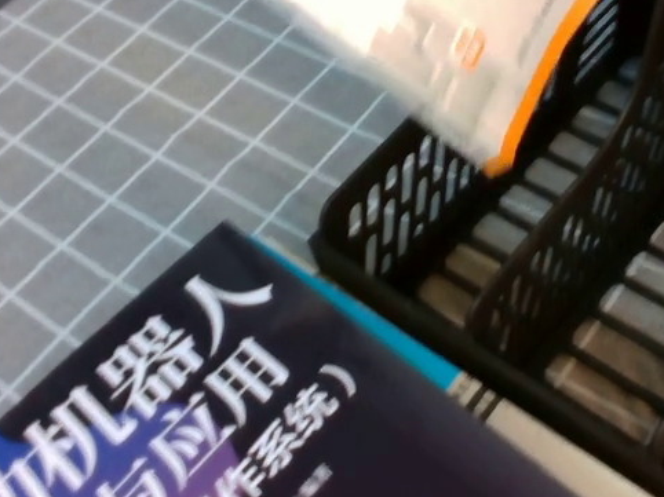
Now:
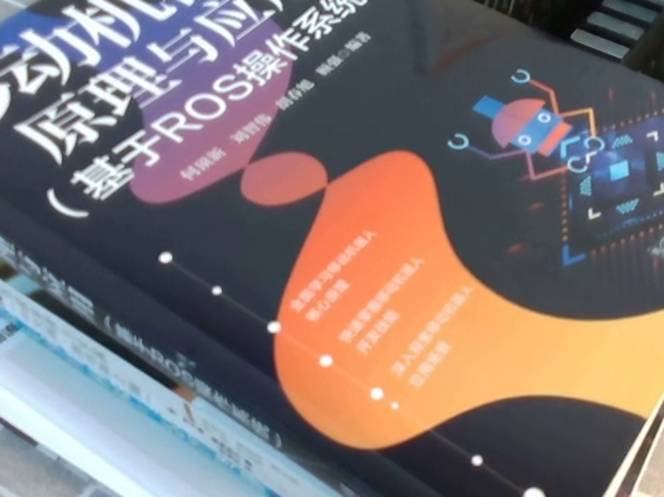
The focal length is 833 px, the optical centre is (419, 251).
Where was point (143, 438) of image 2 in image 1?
out of view
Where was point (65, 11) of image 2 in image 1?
[28, 432]
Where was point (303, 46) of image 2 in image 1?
[255, 489]
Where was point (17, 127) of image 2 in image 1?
out of view
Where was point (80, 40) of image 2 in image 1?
[35, 480]
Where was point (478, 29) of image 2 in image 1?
[457, 459]
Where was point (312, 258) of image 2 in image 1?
out of view
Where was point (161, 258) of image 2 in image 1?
out of view
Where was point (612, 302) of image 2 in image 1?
out of view
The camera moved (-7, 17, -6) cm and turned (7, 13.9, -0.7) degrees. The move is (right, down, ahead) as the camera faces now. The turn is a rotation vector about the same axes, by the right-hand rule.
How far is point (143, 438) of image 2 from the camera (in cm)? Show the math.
Match in image 1: out of view, so can't triangulate
Estimated depth ≈ 28.7 cm
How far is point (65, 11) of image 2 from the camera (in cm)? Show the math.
Match in image 1: (28, 432)
Lens distortion: small
With the camera's turn undone = (28, 432) rotated by (-7, -13.9, 0.7) degrees = (-283, 577)
Parallax in y = 577 - 11 = 566 px
Pixels from centre = 577 - 251 = 326 px
Depth = (focal length × move down - pixels from centre × move ahead) / parallax = (833 × 17 - 326 × (-6)) / 566 = (14161 - (-1956)) / 566 = 16117 / 566 = 28.5 cm
